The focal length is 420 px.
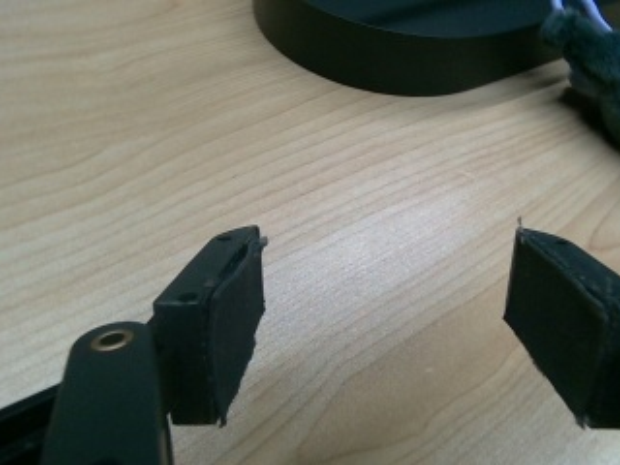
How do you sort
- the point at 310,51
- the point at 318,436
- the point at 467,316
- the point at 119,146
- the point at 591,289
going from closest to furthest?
1. the point at 591,289
2. the point at 318,436
3. the point at 467,316
4. the point at 119,146
5. the point at 310,51

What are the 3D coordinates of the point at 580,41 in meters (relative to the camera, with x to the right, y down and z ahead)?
(0.119, -0.084, 0.174)

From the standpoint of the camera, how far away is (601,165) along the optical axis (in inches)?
6.96

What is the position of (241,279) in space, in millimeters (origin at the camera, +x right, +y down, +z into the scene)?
(-13, 9, 82)

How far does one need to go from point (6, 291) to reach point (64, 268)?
0.016 m

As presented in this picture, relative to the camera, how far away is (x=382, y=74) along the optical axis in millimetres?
189

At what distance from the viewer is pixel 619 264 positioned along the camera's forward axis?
0.147 metres

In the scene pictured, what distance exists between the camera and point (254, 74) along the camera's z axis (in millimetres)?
198

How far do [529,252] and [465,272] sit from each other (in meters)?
0.059

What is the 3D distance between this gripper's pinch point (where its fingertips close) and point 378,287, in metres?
0.027

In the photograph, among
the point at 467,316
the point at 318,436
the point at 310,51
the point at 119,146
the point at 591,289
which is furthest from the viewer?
the point at 310,51

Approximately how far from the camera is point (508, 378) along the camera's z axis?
121 mm

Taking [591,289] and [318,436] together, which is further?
[318,436]

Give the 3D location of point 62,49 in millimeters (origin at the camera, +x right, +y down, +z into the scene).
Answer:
(-111, -83, 199)

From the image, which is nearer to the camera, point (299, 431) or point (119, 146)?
point (299, 431)

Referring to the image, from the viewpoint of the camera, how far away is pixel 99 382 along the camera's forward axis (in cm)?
5.9

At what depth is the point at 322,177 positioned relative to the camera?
16.3 cm

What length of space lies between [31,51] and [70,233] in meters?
0.107

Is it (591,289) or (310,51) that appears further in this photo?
(310,51)

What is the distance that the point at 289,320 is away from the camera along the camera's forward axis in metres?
0.129

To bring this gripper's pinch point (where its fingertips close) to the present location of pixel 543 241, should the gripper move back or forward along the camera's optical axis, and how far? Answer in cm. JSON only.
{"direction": "back", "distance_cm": 2.8}

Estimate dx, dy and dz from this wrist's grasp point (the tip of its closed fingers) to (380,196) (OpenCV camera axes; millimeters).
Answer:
(8, -21, 47)

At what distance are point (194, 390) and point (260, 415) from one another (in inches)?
1.88

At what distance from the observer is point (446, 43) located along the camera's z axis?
0.179 meters

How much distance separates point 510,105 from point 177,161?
0.511ft

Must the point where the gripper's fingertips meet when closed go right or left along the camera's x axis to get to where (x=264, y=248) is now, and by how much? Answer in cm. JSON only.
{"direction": "left", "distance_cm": 3.5}

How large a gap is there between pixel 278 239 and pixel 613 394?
0.104 meters
